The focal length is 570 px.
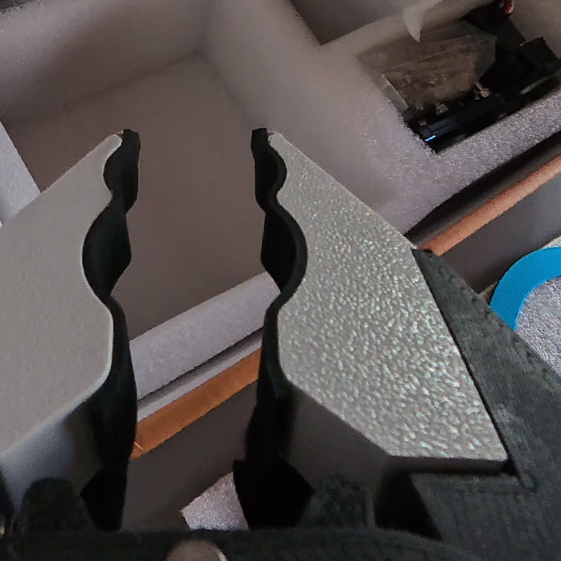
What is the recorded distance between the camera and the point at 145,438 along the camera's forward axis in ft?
0.494

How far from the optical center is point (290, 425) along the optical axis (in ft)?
0.251

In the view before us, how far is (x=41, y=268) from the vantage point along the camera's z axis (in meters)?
0.087

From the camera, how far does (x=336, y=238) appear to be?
99mm

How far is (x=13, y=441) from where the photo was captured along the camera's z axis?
0.216 feet

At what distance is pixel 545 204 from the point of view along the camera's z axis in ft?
1.072

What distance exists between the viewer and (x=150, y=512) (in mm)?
226

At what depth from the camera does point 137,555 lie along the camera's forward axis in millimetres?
55

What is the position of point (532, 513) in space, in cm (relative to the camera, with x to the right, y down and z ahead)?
(2.5, 2.3, 6.8)

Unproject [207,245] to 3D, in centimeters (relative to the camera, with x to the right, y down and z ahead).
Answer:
(-3.4, -1.7, 25.2)

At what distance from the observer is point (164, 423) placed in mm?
153

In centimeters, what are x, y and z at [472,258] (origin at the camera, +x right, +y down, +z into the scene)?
(9.3, -1.4, 30.2)
